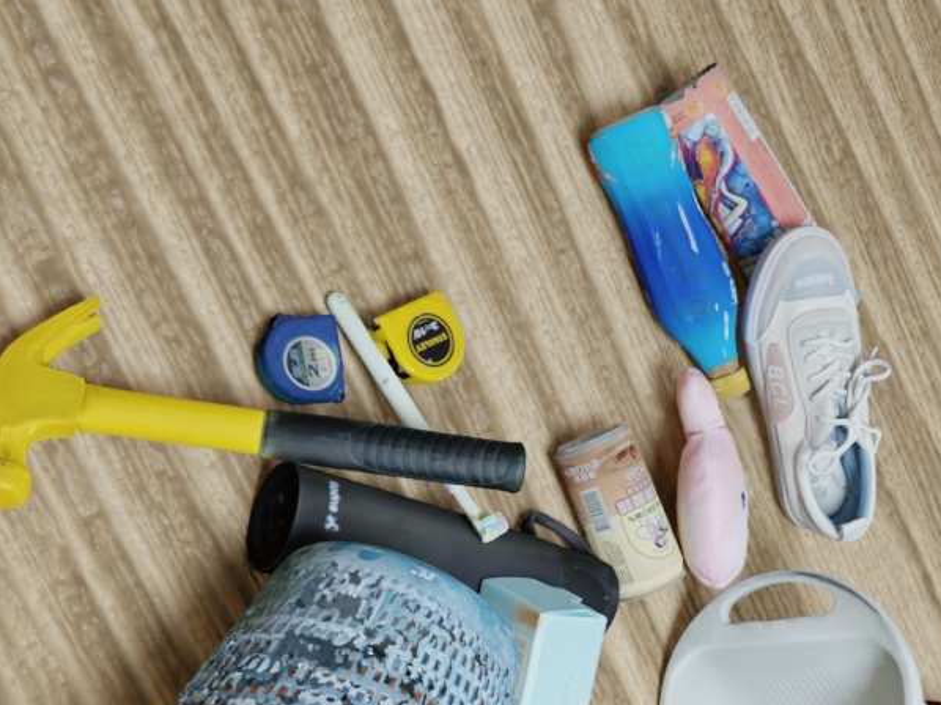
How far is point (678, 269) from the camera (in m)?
1.038
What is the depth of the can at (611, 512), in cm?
101.4
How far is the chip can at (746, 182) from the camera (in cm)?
112.0
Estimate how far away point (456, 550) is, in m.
0.892
